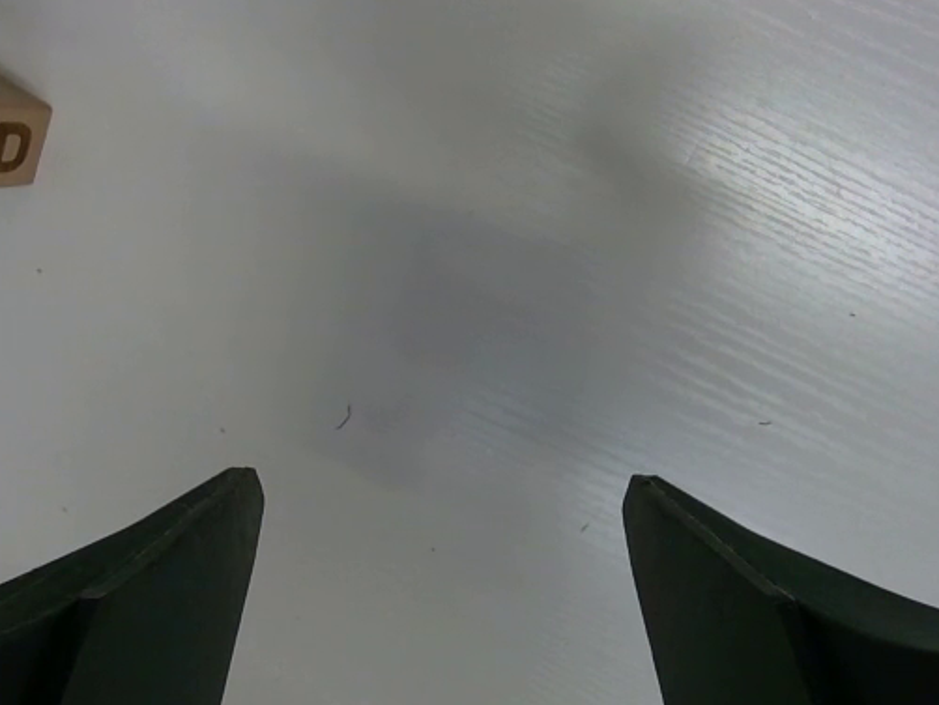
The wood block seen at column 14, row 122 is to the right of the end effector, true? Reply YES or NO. NO
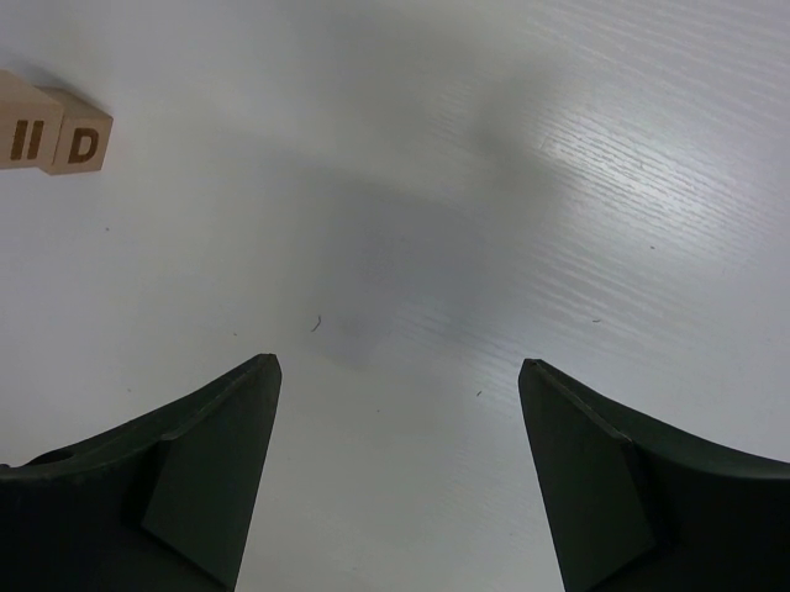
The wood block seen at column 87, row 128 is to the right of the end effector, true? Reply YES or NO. NO
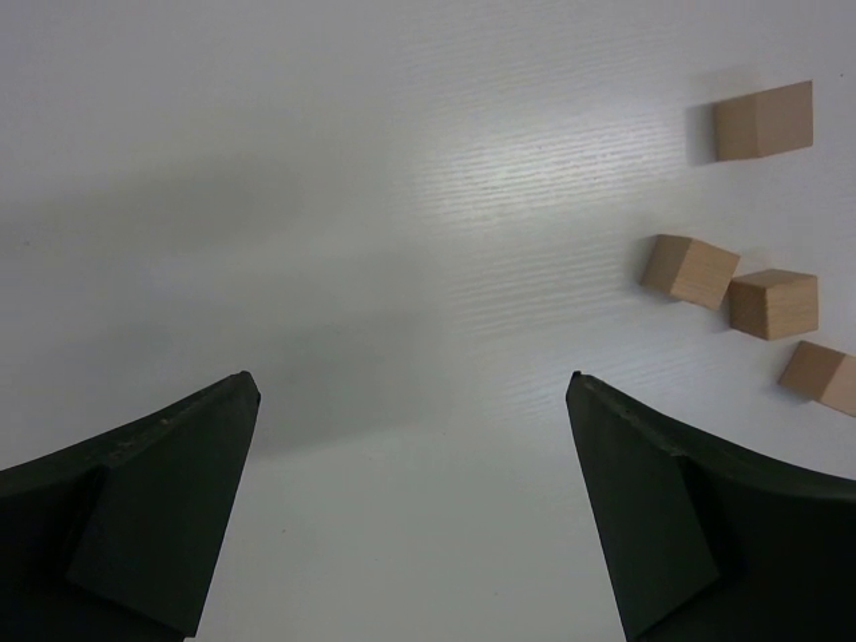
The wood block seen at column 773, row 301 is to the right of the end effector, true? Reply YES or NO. YES
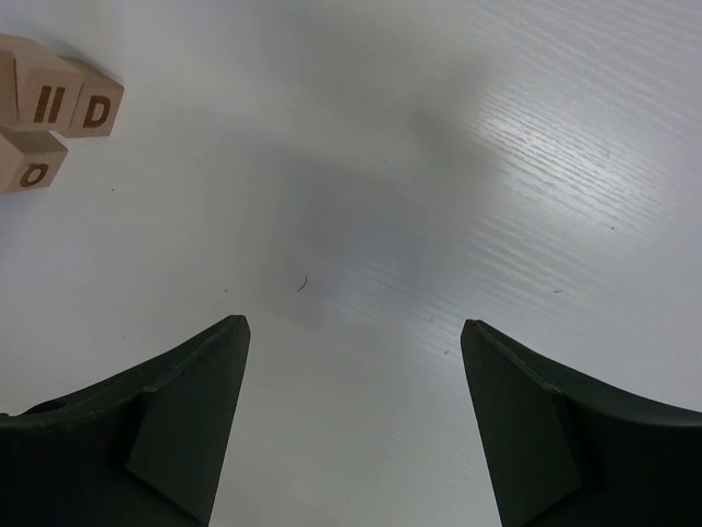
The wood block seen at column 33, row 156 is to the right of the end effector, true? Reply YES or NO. NO
